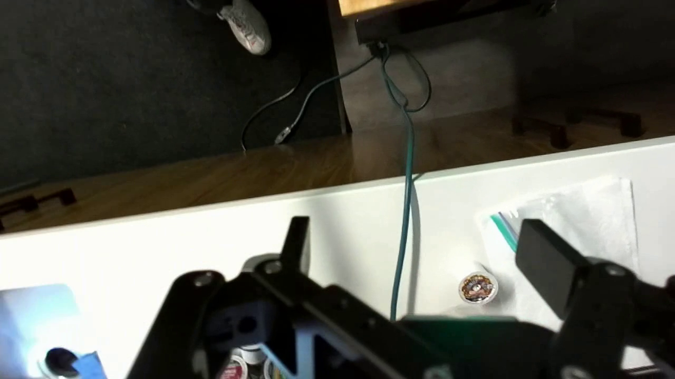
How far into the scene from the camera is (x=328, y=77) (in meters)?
1.303

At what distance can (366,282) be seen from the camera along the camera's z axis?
0.564m

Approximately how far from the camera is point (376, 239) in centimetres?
54.2

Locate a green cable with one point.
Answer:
(408, 190)

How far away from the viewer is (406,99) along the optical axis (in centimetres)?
133.7

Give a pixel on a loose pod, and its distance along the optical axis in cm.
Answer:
(477, 287), 49.8 cm

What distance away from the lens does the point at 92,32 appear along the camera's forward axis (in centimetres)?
132.3

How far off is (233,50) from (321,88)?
1.050 feet

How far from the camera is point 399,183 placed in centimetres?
51.6

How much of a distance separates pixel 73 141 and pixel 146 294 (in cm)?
113.2

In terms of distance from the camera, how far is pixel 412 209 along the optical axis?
522 millimetres

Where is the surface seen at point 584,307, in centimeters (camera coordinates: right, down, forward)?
(5.7, 2.8, 9.1)

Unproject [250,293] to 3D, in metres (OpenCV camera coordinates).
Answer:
(-0.026, 0.030, 0.111)

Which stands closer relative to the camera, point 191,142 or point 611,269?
point 611,269

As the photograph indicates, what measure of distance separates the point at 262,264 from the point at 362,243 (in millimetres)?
438

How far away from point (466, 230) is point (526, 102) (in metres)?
0.947

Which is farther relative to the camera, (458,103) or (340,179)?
(458,103)

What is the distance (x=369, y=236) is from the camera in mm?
542

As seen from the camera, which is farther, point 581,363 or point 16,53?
point 16,53
